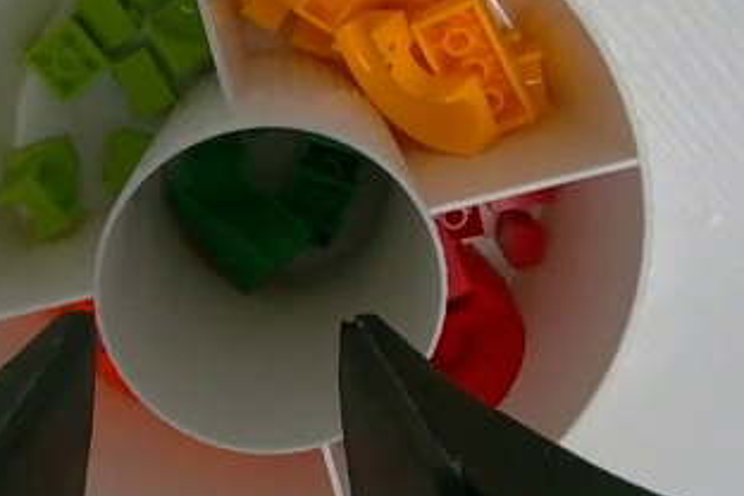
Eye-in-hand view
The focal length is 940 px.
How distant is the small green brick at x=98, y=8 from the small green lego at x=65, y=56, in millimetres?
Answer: 15 millimetres
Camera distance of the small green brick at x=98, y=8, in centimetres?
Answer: 24 centimetres
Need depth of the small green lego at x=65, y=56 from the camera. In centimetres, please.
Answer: 24 centimetres
